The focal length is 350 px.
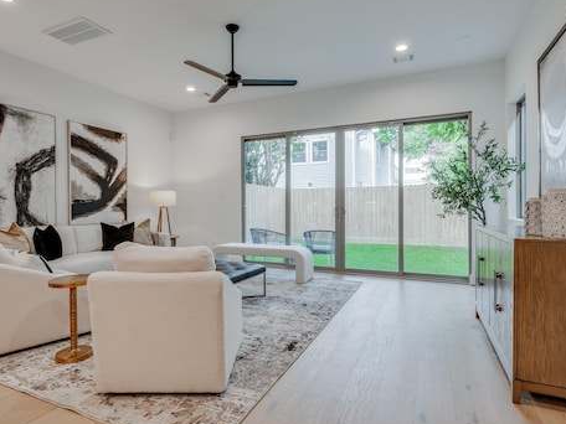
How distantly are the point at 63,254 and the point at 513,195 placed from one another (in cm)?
569

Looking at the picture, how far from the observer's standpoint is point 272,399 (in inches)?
77.7

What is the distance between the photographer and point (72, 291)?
2.32 metres

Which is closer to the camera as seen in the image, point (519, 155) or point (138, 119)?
point (519, 155)

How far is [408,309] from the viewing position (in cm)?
376

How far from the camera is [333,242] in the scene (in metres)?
5.68

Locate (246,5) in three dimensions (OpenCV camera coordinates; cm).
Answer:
(-36, -196, 324)

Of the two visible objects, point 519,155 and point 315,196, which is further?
point 315,196

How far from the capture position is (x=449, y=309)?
3.77 m

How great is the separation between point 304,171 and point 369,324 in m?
3.17

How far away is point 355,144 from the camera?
18.3 ft

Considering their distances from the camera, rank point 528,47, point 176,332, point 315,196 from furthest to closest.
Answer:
1. point 315,196
2. point 528,47
3. point 176,332

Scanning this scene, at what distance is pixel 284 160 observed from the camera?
6.04 metres

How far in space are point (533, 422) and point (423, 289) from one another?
9.14 ft

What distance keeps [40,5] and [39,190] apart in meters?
2.35

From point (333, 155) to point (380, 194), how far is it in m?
0.98

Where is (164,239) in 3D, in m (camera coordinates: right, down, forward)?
(-1.89, 0.44, 5.31)

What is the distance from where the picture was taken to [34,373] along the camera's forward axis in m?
2.17

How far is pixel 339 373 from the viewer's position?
2.32 meters

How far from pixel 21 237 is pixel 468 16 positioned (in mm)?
5293

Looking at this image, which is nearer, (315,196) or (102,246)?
(102,246)

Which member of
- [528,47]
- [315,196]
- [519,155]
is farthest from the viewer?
[315,196]

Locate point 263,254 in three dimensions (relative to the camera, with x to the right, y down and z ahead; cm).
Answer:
(-30, 60, 488)
